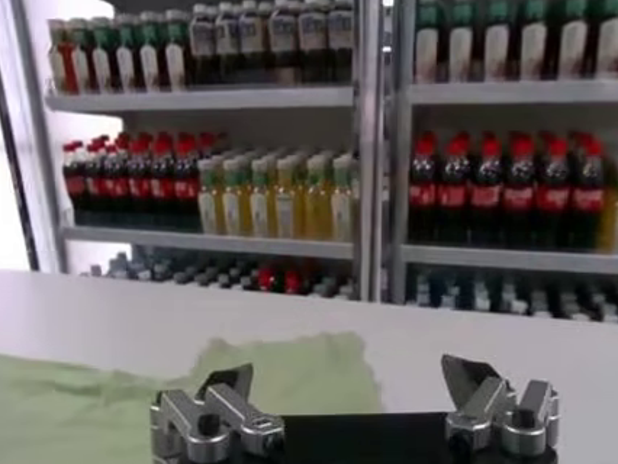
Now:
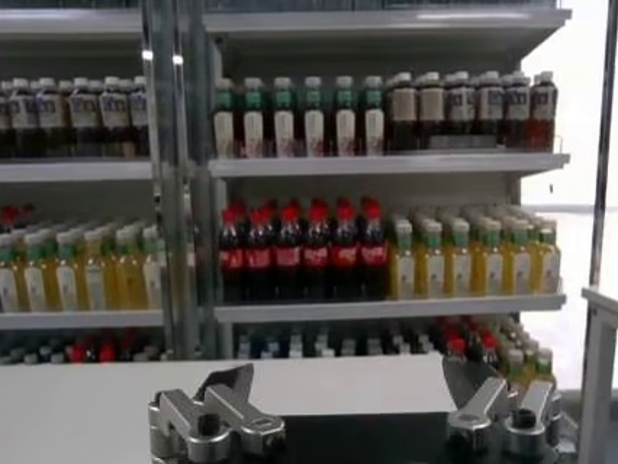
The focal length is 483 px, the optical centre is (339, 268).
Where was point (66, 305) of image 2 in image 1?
[257, 231]
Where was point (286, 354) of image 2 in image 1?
[470, 302]
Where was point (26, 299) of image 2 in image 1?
[223, 223]
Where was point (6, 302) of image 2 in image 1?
[206, 224]
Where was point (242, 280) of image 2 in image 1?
[433, 218]
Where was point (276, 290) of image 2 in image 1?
[467, 232]
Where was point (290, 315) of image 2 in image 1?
[482, 260]
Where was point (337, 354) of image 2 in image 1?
[528, 308]
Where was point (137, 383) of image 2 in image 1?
[358, 324]
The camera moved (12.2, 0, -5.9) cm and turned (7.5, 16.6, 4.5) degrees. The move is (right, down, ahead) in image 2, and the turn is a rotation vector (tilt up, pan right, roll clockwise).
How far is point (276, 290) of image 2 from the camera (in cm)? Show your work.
In image 1: (467, 232)
Lens distortion: small
With the camera's turn undone = (467, 232) rotated by (-7.5, -16.6, -4.5) degrees = (323, 292)
Disparity in x = 323 - 276 = 47 px
Pixels from centre = 323 - 339 = -16 px
Depth = (focal length * move right - pixels from centre * move ahead) / disparity = (483 * 12.2 - (-16) * (-5.9)) / 47 = (5892.6 - 94.4) / 47 = 5798.2 / 47 = 123.4 cm
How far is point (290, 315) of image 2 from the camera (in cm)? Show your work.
In image 1: (482, 260)
Lens distortion: small
With the camera's turn undone = (482, 260) rotated by (-7.5, -16.6, -4.5) degrees = (340, 317)
Disparity in x = 340 - 290 = 50 px
Pixels from centre = 340 - 339 = 1 px
Depth = (focal length * move right - pixels from centre * move ahead) / disparity = (483 * 12.2 - 1 * (-5.9)) / 50 = (5892.6 - (-5.9)) / 50 = 5898.5 / 50 = 118.0 cm
